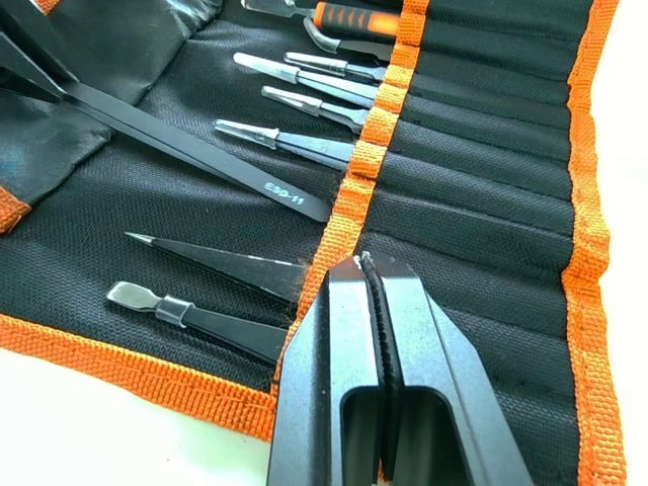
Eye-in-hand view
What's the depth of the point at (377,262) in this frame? 9.2 cm
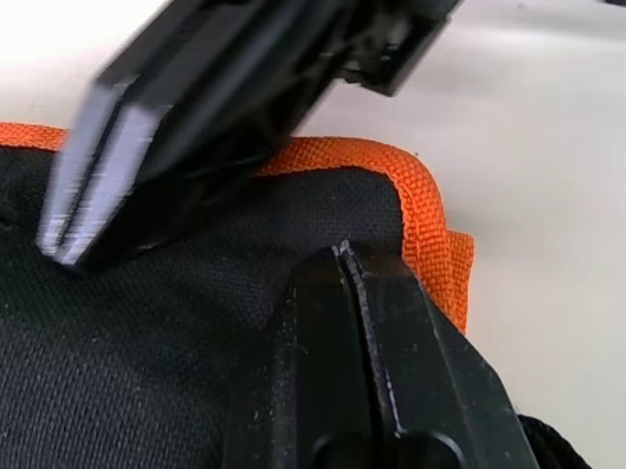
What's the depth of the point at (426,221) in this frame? 10.6 cm
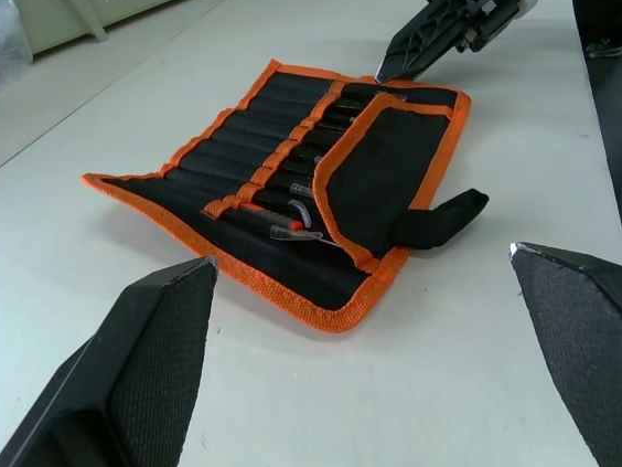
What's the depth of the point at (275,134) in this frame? 28.1 cm
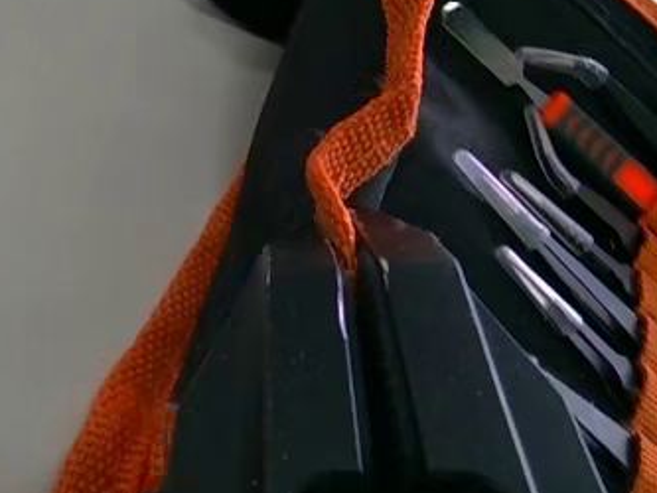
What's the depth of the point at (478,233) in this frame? 16.6 cm
